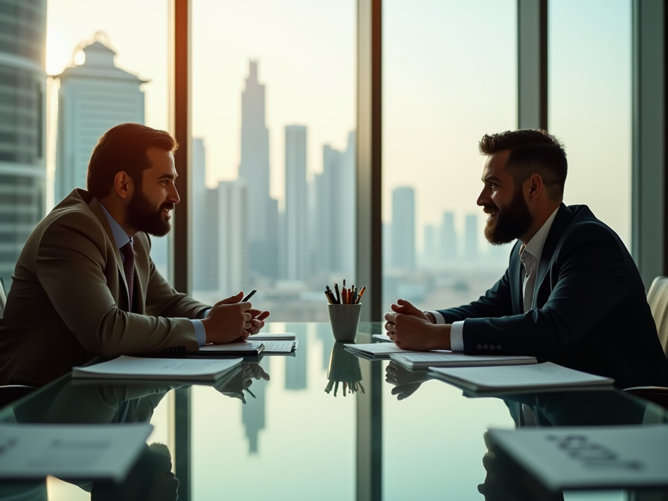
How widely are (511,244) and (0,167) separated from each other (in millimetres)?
2722

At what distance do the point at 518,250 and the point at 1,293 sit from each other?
1.73m

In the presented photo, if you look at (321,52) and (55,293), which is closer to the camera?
(55,293)

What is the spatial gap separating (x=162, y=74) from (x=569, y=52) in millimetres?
2318

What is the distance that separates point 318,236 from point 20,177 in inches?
59.9

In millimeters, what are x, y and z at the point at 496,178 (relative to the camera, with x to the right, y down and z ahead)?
(568, -251, 1987)

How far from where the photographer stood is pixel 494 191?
6.55ft

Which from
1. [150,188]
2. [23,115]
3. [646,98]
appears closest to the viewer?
[150,188]

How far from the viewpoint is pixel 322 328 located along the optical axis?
81.4 inches

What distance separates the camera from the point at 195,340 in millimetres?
1380

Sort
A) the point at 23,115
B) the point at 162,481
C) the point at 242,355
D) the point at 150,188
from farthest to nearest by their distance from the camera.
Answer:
the point at 23,115 → the point at 150,188 → the point at 242,355 → the point at 162,481

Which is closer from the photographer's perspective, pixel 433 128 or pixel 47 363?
pixel 47 363

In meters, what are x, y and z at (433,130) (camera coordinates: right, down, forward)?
(0.55, -0.67, 3.17)

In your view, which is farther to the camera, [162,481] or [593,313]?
[593,313]

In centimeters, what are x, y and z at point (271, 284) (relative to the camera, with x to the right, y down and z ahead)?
(-35, 19, 315)

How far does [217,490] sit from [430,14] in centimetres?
311

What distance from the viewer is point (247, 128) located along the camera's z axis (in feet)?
10.0

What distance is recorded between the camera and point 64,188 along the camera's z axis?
2.92 m

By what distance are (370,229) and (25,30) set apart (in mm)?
1973

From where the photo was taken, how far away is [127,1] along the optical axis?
2938 millimetres

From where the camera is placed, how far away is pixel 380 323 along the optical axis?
7.45 ft

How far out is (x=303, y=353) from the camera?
58.7 inches

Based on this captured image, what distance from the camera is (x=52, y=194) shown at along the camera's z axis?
2893mm
